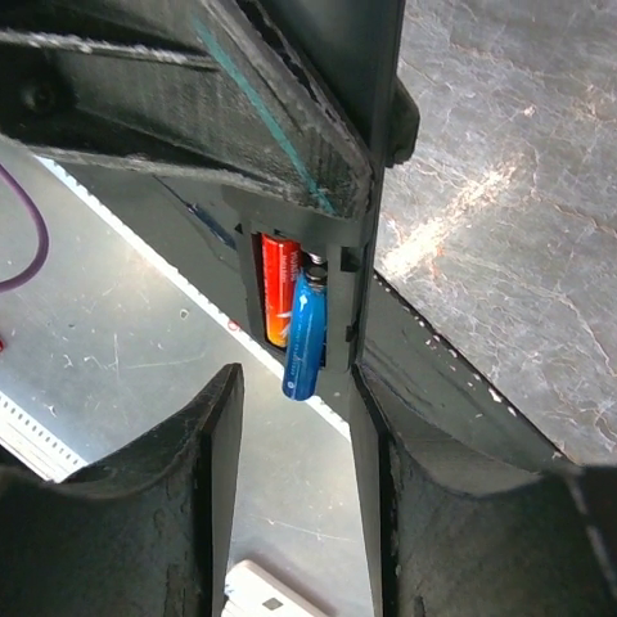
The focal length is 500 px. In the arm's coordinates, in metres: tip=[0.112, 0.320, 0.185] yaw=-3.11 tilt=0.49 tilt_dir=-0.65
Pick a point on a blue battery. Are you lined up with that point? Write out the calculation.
Blue battery: pixel (307, 328)
Going straight down, the gripper lands at: (293, 370)
Gap right in the picture ~ 0.005 m
Gap up in the picture ~ 0.019 m
Picture right, in the arm's axes = (cos(yaw), sin(yaw)) = (cos(-3.11), sin(-3.11)) = (-1.000, -0.032)
Picture up, in the arm's axes = (-sin(yaw), cos(yaw)) = (0.032, -1.000)
Move = gap right * picture right + gap up * picture up = 0.005 * (-1.000, -0.032) + 0.019 * (0.032, -1.000) = (-0.004, -0.019) m
Target = tip + move = (0.112, 0.320) + (-0.004, -0.019) = (0.108, 0.301) m
Distance to move = sqrt((-0.004)**2 + (-0.019)**2) = 0.019 m
Lined up (within 0.02 m)? 0.019 < 0.02, so yes
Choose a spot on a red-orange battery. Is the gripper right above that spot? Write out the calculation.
Red-orange battery: pixel (282, 253)
Going straight down, the gripper lands at: (293, 370)
Gap right in the picture ~ -0.002 m
Gap up in the picture ~ 0.040 m
Picture right, in the arm's axes = (cos(yaw), sin(yaw)) = (cos(-3.11), sin(-3.11)) = (-1.000, -0.032)
Picture up, in the arm's axes = (-sin(yaw), cos(yaw)) = (0.032, -1.000)
Move = gap right * picture right + gap up * picture up = -0.002 * (-1.000, -0.032) + 0.040 * (0.032, -1.000) = (0.003, -0.040) m
Target = tip + move = (0.112, 0.320) + (0.003, -0.040) = (0.115, 0.280) m
Distance to move = sqrt(0.003**2 + (-0.040)**2) = 0.040 m
Lined up (within 0.02 m)? 0.040 >= 0.02, so no
